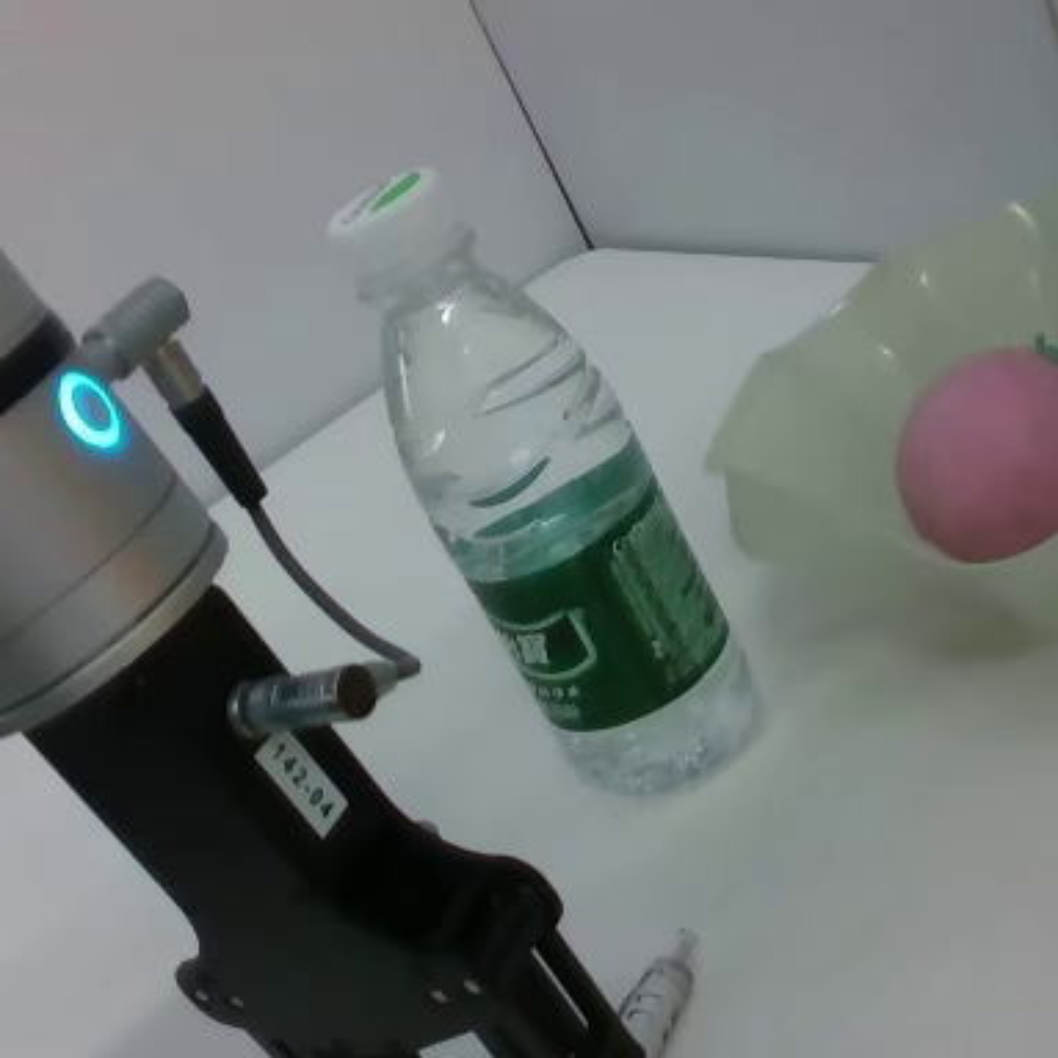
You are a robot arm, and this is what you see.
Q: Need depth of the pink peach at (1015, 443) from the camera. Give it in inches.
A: 17.4 in
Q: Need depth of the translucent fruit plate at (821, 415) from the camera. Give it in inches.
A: 21.0 in
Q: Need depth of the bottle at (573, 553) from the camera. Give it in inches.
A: 17.0 in
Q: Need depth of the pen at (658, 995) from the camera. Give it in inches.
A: 15.9 in
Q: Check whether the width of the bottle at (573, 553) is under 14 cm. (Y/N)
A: Y
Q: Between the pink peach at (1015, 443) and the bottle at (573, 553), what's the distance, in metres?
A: 0.121 m
